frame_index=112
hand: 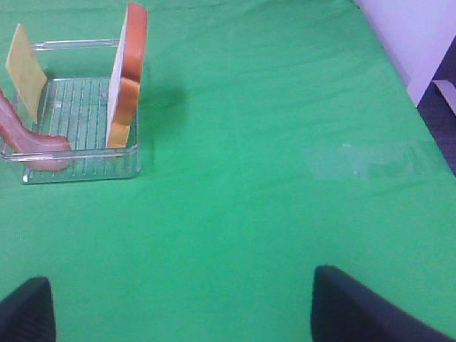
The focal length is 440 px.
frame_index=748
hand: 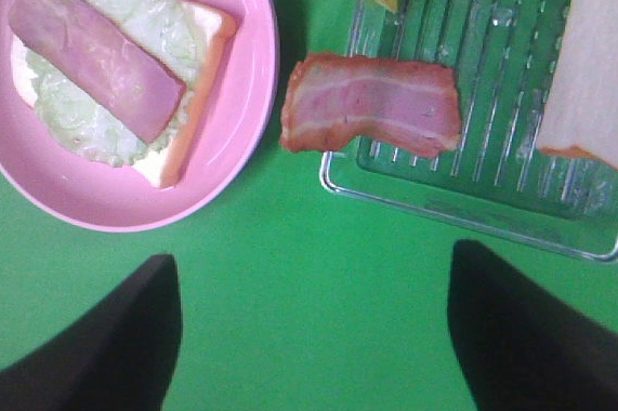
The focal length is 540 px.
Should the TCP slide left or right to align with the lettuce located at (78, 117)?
Left.
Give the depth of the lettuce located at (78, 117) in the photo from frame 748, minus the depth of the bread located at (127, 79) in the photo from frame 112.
-3.4 inches.
